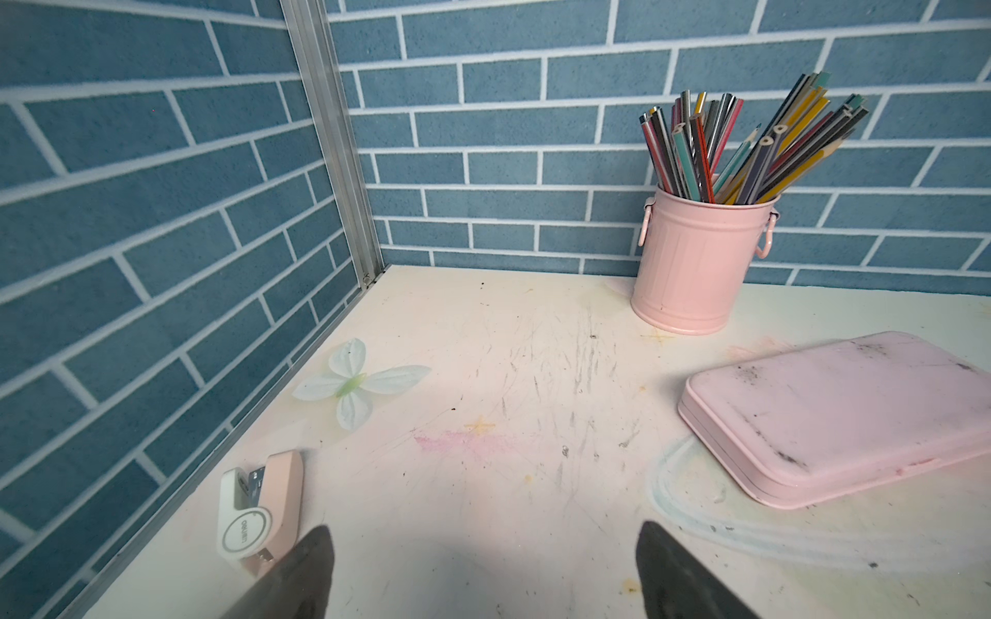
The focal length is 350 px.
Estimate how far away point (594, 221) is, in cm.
44.7
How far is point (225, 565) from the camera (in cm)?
20.3
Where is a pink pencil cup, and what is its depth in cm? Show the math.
Position in the image: (700, 239)
Opposite edges: (695, 334), (712, 203)
Apparent size = √((712 - 695)² + (334 - 203)²) = 132 px
Physical size ≈ 11.6 cm
Depth = focal length × physical size / apparent size = 350 × 11.6 / 132 = 30.8 cm
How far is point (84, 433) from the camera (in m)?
0.233
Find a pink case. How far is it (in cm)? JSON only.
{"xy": [824, 422], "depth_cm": 21.8}
